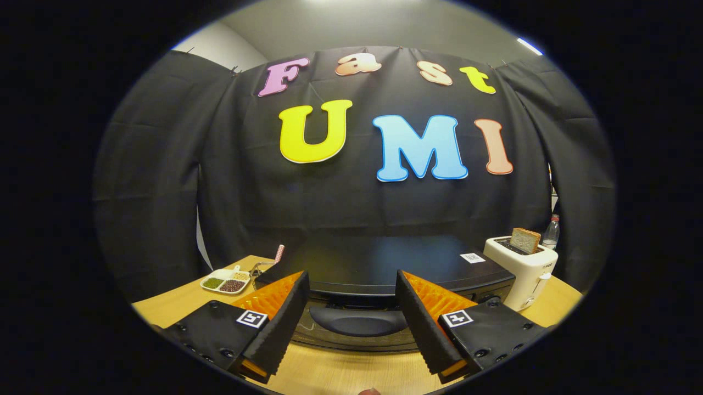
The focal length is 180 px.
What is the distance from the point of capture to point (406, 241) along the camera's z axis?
357 millimetres

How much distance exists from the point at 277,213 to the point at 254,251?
25.6 cm

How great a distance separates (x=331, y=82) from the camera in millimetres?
651

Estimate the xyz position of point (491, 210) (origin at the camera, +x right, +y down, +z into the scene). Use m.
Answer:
(0.576, 0.054, 0.588)

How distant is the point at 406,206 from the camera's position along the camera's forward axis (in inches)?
24.69

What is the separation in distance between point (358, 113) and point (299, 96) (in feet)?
1.03

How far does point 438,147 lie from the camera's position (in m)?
0.61

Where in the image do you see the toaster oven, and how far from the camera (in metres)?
(379, 269), 0.232 metres

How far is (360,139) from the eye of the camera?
0.64 m

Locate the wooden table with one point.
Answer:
[340, 373]

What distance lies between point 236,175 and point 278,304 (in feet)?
2.67

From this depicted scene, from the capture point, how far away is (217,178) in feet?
2.20

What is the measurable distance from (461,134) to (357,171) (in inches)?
18.79

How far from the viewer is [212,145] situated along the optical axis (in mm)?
664

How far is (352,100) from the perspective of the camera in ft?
2.11

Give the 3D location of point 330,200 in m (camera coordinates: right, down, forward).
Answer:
(-0.097, 0.002, 0.651)
